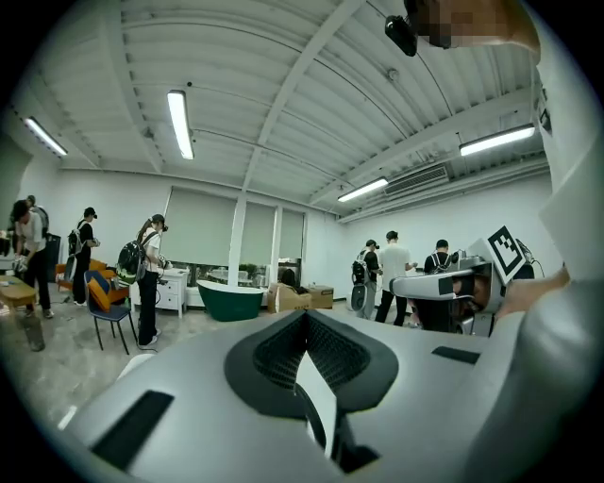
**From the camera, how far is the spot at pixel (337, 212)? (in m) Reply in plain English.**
It's roughly 4.0 metres from the lens.

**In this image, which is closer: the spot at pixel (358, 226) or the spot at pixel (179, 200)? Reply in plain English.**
It's the spot at pixel (179, 200).

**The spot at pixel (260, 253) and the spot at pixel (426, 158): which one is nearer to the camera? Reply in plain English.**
The spot at pixel (426, 158) is the nearer one.

